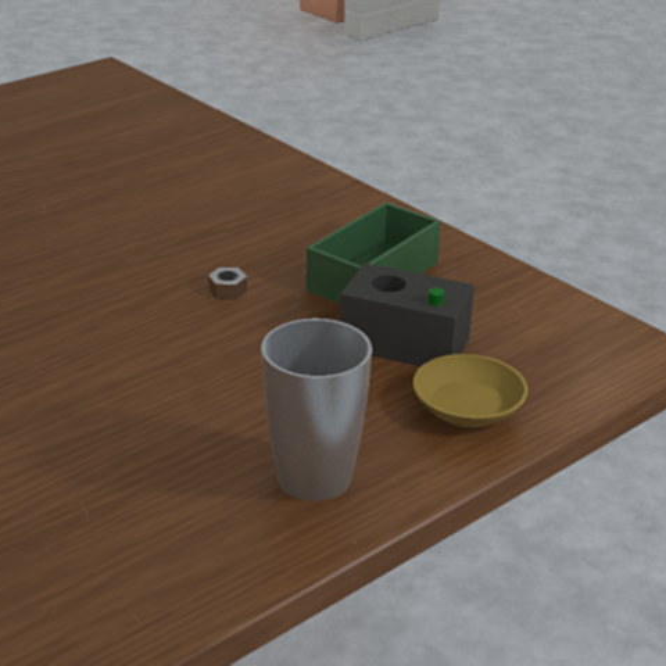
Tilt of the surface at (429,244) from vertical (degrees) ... 0 degrees
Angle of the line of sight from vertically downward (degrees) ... 58 degrees
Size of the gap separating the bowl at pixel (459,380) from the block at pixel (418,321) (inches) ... 0.3 inches
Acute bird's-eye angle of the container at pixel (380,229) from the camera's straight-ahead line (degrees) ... 37 degrees
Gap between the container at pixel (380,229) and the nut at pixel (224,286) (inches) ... 2.2 inches
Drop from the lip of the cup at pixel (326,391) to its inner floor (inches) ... 4.5 inches
